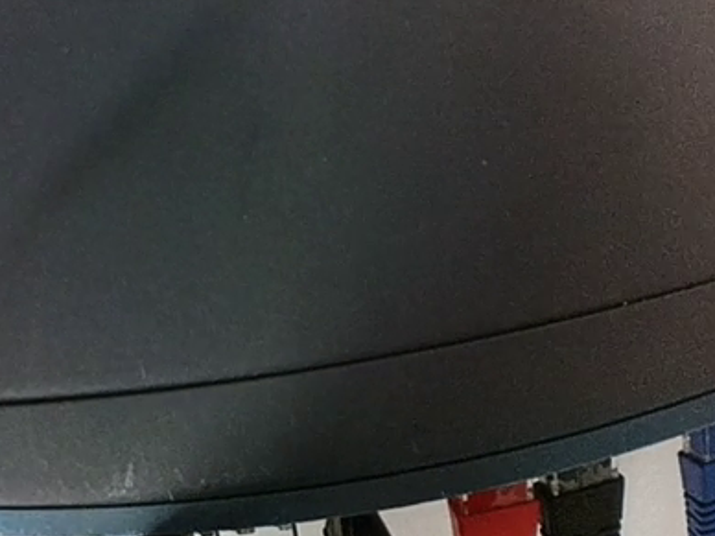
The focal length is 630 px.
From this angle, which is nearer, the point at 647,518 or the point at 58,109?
the point at 58,109

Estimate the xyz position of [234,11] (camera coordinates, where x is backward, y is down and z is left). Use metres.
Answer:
(-0.078, -0.034, 0.016)

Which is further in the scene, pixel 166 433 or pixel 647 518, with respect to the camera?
pixel 647 518

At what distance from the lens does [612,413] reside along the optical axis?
0.080 m

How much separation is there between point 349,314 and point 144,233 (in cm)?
2.8

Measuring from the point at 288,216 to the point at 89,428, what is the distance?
0.126 ft

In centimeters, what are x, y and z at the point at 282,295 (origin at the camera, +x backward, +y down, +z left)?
(-7.8, 0.3, 0.9)

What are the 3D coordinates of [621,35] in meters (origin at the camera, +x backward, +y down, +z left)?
(-0.080, -0.031, -0.038)

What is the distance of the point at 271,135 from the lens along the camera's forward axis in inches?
3.09

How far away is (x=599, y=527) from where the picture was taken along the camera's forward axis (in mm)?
92

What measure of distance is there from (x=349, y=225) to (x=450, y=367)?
2.2 cm

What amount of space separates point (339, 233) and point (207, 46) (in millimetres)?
30

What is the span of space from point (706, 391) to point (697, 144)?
3.4cm

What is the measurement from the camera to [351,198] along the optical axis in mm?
79

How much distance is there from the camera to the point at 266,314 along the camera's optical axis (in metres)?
0.078

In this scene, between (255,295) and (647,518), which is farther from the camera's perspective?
(647,518)

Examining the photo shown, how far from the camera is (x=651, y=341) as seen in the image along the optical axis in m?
0.080

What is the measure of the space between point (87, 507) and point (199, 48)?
0.064 m

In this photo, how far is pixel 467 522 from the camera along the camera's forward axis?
9.2 centimetres

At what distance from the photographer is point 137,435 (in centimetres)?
7.7

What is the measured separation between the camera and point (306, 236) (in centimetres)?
7.8
